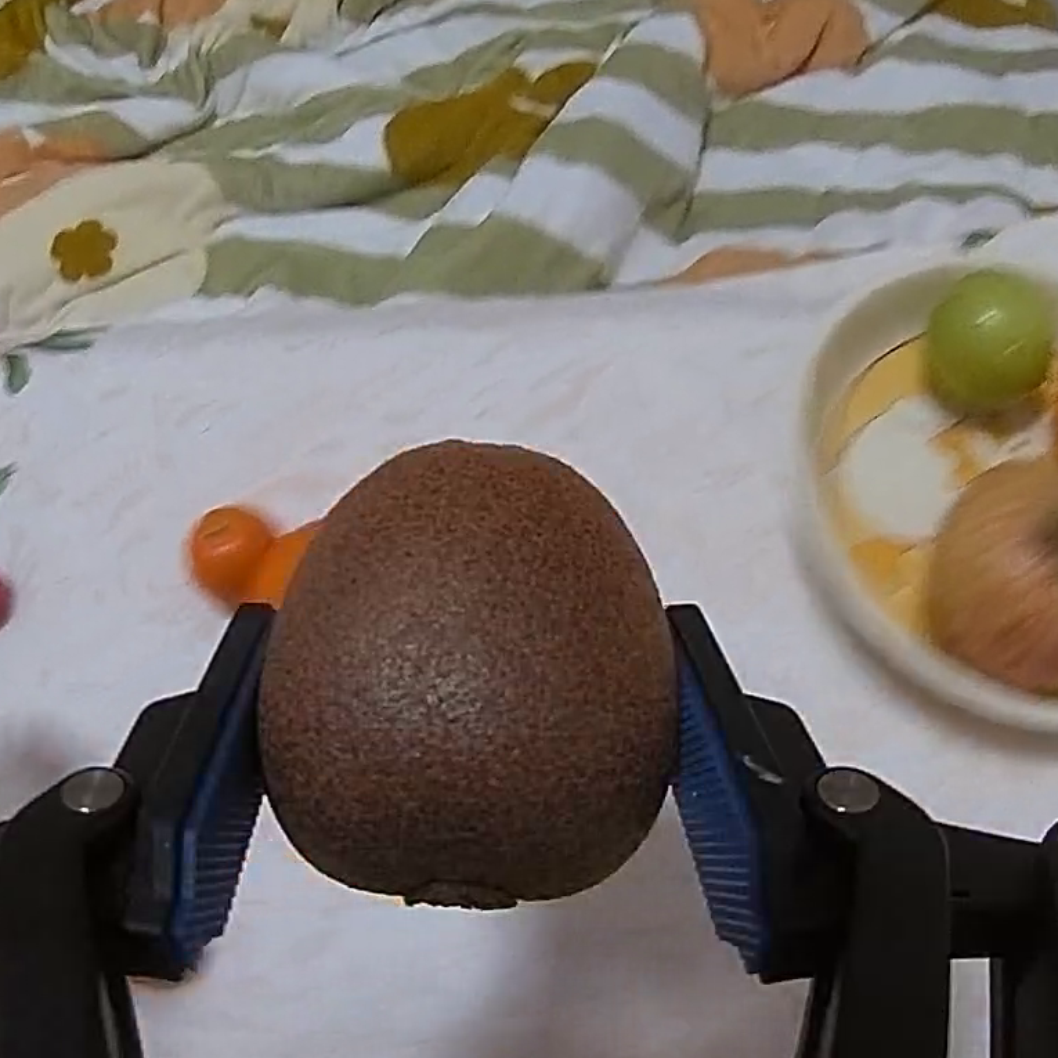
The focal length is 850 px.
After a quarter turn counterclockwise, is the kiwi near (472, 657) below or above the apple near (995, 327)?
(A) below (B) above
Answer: A
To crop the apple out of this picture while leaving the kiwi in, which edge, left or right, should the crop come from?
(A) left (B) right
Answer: B
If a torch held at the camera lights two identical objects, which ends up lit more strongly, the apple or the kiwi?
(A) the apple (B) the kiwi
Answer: B
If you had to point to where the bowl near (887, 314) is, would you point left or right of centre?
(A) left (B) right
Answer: B
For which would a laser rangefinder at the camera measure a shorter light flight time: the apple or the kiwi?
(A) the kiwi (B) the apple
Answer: A
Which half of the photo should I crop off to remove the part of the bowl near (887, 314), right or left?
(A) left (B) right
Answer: B
